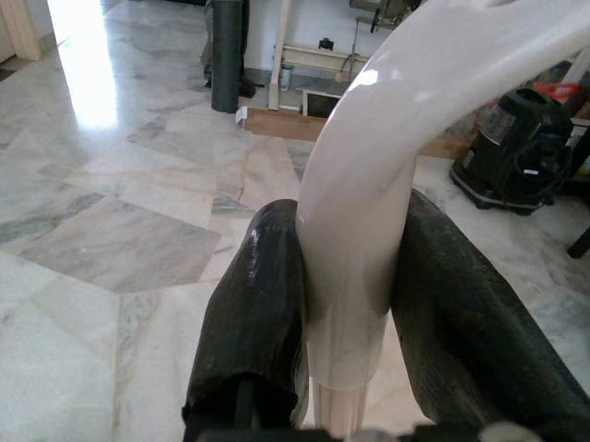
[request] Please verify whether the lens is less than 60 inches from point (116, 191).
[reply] Yes.
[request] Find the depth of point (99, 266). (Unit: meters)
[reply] 0.972 meters.
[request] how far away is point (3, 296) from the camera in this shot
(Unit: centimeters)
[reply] 86.8 centimeters.
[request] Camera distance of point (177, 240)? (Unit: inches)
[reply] 42.9 inches.
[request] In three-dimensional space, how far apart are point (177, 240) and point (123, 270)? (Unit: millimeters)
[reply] 171 millimeters.
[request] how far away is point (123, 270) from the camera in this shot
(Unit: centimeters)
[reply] 97.3 centimeters.
